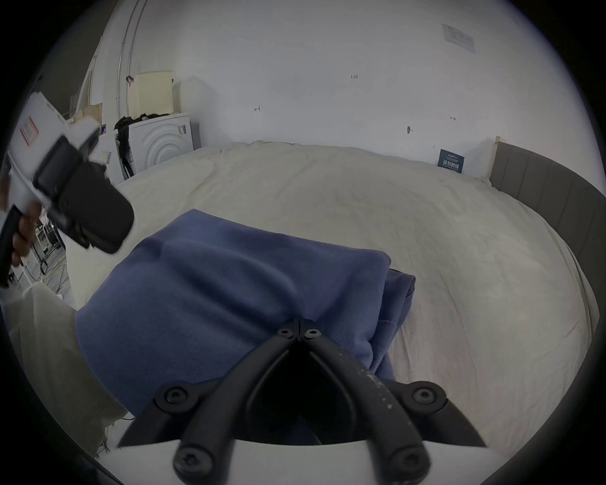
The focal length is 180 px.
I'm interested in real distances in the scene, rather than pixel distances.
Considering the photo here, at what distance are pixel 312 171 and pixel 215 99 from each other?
4.325ft

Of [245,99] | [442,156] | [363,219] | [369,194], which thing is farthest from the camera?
[245,99]

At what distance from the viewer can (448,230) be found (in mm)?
219

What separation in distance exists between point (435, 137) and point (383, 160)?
0.538 metres

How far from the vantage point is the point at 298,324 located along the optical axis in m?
0.095

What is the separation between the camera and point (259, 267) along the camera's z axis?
4.67 inches

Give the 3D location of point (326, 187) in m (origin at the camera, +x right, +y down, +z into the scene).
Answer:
(0.044, -0.105, 0.325)

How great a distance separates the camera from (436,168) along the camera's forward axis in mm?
692

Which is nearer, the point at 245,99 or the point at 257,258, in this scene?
the point at 257,258

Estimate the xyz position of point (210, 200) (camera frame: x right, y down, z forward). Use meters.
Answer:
(-0.166, -0.076, 0.287)

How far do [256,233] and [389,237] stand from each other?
15.7 centimetres

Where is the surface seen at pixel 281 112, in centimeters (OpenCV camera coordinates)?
(-13.8, -84.2, 95.1)

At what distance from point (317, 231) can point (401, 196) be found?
21.3 cm

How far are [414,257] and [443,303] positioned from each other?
0.063 meters

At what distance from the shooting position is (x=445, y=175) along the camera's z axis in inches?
21.88

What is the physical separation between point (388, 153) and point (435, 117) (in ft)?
1.257

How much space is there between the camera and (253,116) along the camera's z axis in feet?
3.333

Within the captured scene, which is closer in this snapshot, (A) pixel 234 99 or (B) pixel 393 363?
(B) pixel 393 363

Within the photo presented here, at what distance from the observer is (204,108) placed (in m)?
1.058

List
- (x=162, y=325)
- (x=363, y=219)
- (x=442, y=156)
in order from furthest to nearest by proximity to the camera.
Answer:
(x=442, y=156), (x=363, y=219), (x=162, y=325)

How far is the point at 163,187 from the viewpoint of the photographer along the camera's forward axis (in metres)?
0.379

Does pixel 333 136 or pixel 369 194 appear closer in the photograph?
pixel 369 194

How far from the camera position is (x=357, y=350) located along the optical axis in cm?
8.7
